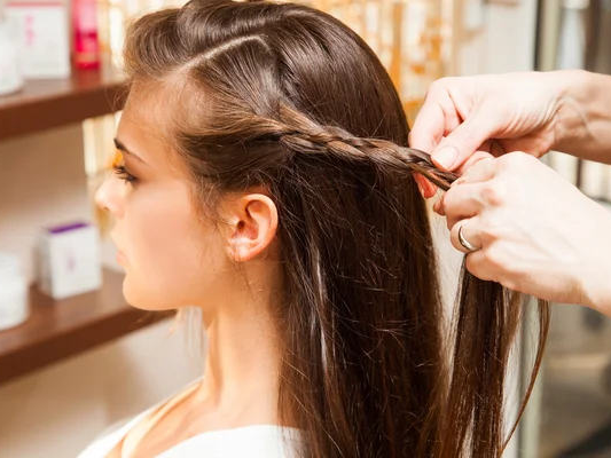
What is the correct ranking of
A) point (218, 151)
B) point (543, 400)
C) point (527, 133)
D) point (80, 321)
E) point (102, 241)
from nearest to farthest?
point (218, 151)
point (527, 133)
point (80, 321)
point (102, 241)
point (543, 400)

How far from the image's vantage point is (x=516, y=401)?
2.12 metres

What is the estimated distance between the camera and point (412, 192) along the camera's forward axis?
1107 millimetres

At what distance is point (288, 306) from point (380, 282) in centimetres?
11

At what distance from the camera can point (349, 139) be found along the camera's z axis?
98 centimetres

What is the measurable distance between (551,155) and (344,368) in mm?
1184

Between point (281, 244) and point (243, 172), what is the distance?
0.10 m

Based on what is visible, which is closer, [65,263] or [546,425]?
[65,263]

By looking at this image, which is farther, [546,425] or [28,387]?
[546,425]

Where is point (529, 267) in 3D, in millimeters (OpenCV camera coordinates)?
(201, 35, 849)

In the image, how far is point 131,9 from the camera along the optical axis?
1738mm

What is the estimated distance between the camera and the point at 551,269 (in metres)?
0.84

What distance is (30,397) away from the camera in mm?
1789

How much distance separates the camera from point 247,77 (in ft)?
3.31

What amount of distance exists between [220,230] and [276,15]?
25cm

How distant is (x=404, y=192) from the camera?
108cm

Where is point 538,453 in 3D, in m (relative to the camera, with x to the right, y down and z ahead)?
(0.59, 0.57, 2.37)

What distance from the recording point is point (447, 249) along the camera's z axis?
6.57 ft

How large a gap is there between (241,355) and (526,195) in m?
0.43

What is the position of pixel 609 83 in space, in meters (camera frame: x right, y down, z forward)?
(0.40, -0.19, 1.25)

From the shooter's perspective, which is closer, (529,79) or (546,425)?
(529,79)

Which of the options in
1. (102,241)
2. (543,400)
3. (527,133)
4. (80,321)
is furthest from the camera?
(543,400)

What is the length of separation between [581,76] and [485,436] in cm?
49
